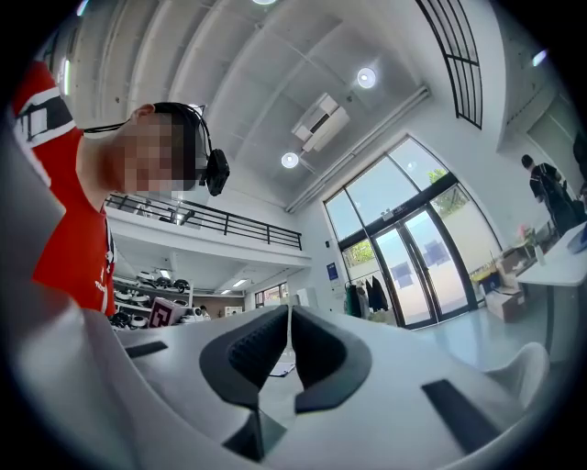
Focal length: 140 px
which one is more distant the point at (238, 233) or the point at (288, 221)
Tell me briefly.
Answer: the point at (288, 221)
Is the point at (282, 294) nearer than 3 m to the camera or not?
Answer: no
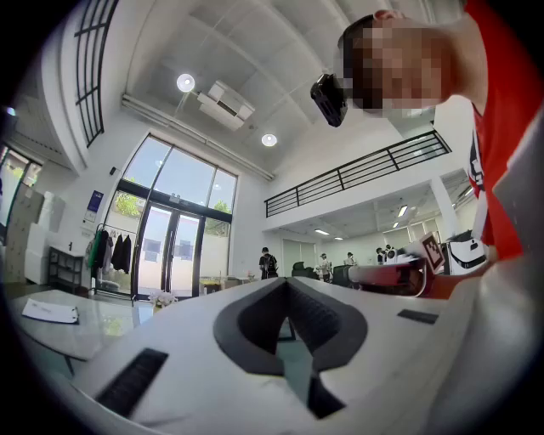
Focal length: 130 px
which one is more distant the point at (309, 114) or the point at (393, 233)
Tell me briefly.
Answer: the point at (393, 233)
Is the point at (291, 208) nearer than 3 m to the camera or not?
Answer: no
